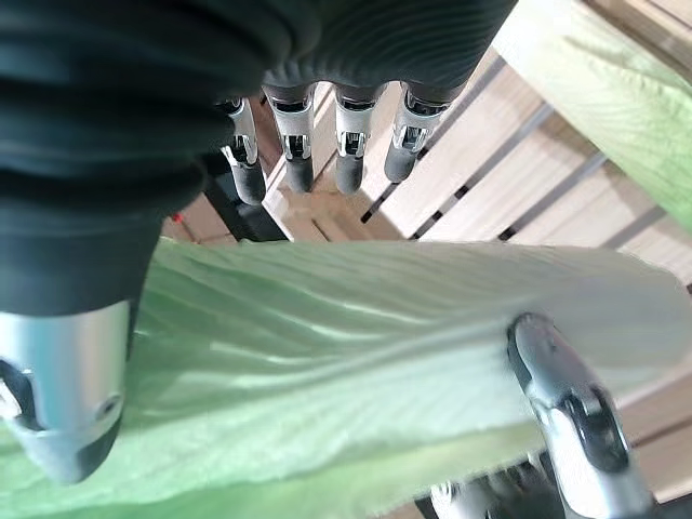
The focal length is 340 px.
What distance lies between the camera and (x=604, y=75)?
1.021 feet

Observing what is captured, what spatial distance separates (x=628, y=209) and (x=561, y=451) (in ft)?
1.217

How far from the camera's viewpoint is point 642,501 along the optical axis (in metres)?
0.118

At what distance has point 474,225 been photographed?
468 mm

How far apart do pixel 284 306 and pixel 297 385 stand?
0.024 m

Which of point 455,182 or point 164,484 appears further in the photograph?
point 455,182

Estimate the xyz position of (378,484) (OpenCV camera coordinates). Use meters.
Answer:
(0.017, 0.069, 0.114)

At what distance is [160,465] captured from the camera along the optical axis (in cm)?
8.9

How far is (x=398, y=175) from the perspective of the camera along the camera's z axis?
0.582 feet

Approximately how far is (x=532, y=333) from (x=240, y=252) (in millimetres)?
108

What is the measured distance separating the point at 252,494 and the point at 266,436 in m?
0.021

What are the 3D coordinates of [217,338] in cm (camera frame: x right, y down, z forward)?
(-3.0, 1.7, 9.3)

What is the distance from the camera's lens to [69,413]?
64mm

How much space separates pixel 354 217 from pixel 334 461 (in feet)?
1.485

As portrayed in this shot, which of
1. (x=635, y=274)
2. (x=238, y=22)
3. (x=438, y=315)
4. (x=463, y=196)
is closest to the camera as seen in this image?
(x=238, y=22)

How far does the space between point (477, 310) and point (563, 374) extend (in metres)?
0.035

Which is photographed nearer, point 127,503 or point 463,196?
point 127,503

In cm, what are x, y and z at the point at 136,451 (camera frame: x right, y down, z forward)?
(-4.8, 4.4, 8.7)

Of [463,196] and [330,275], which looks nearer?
[330,275]

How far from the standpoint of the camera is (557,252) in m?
0.171

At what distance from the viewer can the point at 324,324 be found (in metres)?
0.103

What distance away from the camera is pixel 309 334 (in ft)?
0.333

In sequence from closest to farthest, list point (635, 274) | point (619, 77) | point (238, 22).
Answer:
point (238, 22) → point (635, 274) → point (619, 77)
